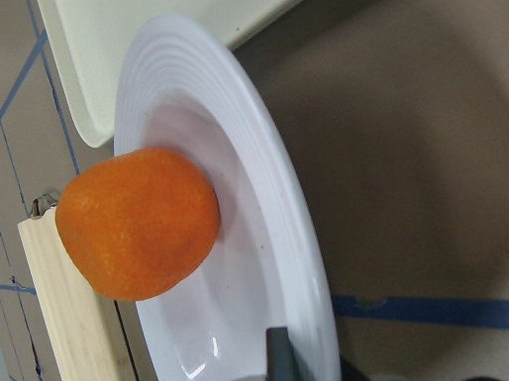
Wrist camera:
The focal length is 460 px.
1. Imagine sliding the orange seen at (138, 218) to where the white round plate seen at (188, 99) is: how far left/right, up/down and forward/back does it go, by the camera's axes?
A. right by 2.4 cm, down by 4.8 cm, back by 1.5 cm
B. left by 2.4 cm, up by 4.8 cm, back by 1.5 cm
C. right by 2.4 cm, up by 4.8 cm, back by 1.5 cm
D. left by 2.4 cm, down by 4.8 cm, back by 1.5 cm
C.
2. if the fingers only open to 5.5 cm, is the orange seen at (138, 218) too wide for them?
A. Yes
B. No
A.
